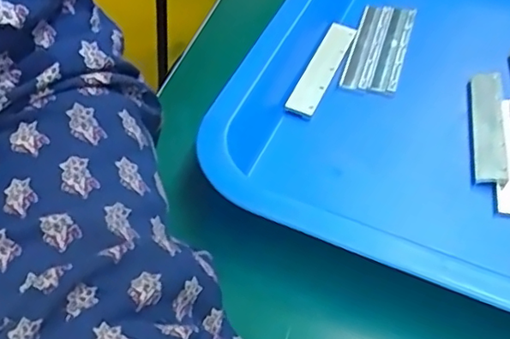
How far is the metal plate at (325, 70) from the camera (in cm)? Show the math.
Edges: (347, 26), (296, 114)
True size ≈ 6.0 cm
Apparent size = √((347 - 296)² + (114 - 26)²) = 102 px
Focal length ≈ 600 px
Depth = focal length × true size / apparent size = 600 × 6.0 / 102 = 35.3 cm
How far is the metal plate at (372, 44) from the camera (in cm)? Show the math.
Edges: (388, 6), (366, 90)
True size ≈ 5.3 cm
Apparent size = √((388 - 366)² + (90 - 6)²) = 87 px
Depth = focal length × true size / apparent size = 600 × 5.3 / 87 = 36.6 cm
